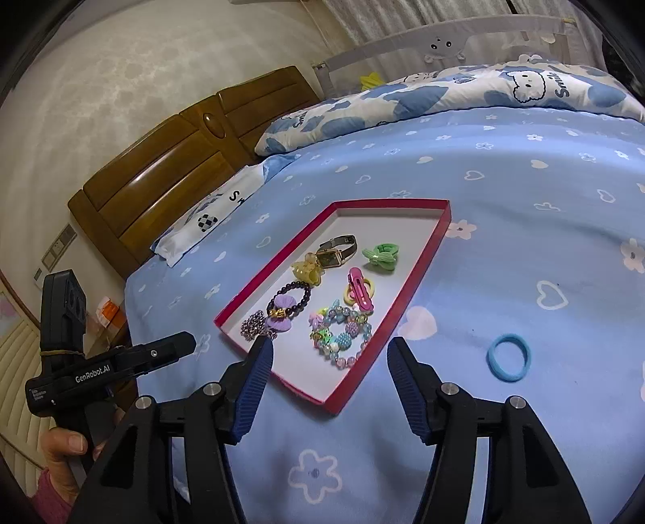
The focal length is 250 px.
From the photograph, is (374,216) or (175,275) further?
(175,275)

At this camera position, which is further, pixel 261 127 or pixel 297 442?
pixel 261 127

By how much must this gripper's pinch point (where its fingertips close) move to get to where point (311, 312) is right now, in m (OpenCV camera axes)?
(-0.018, 0.005, 0.148)

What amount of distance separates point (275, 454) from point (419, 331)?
0.550 ft

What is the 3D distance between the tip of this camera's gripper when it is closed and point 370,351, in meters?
0.08

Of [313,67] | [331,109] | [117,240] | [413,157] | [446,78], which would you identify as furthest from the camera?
[313,67]

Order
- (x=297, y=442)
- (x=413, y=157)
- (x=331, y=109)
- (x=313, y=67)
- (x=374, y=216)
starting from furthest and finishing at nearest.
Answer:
(x=313, y=67)
(x=331, y=109)
(x=413, y=157)
(x=374, y=216)
(x=297, y=442)

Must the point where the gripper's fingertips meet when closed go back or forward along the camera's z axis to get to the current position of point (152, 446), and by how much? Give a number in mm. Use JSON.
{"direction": "back", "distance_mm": 85}

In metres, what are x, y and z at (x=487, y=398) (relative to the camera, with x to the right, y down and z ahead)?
(0.117, 0.089, 0.137)

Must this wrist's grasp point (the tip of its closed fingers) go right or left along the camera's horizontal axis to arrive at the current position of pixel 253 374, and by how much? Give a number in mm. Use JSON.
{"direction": "left", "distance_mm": 30}

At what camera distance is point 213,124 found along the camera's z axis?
110.7 centimetres

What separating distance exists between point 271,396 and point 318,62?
6.870 ft

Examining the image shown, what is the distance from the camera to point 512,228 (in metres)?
0.24

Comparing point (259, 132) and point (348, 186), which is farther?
point (259, 132)

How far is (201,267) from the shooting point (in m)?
0.58

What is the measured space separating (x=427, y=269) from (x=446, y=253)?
34 millimetres

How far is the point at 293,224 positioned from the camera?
516 millimetres

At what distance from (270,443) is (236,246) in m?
0.48

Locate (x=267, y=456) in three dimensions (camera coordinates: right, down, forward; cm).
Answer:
(-5.1, 15.5, 16.7)

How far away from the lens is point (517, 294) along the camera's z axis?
0.18m

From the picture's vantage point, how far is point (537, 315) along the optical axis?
15.7 cm

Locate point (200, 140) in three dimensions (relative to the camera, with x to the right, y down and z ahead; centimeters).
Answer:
(-68.8, -73.6, 107.5)

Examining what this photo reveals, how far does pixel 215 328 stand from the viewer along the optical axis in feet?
1.12

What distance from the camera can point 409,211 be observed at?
34.4 cm

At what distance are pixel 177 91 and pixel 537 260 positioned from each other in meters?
1.70

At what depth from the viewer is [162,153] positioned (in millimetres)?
953

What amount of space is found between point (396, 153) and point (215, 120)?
1.14m
